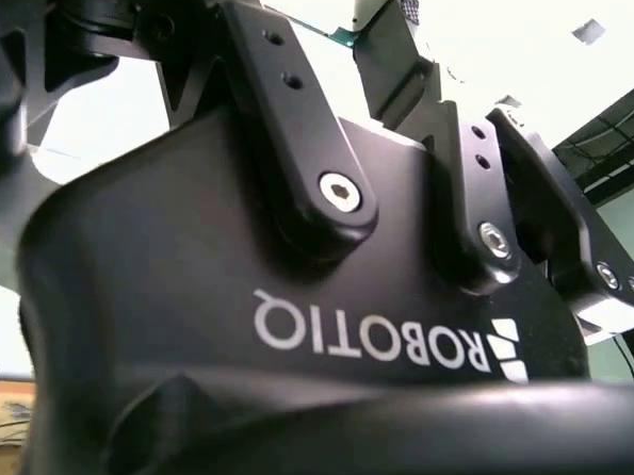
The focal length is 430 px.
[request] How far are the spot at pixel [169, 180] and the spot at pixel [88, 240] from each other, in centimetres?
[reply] My estimate is 1.7 centimetres.
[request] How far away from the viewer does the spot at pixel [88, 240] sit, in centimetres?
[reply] Maybe 5.9 centimetres.
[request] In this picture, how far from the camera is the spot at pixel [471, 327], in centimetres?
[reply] It's roughly 8.3 centimetres from the lens.
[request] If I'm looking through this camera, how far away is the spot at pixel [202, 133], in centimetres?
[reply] Close to 7.9 centimetres.
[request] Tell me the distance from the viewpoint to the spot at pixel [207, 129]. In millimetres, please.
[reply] Close to 80 millimetres.
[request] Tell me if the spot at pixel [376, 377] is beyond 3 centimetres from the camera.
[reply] yes
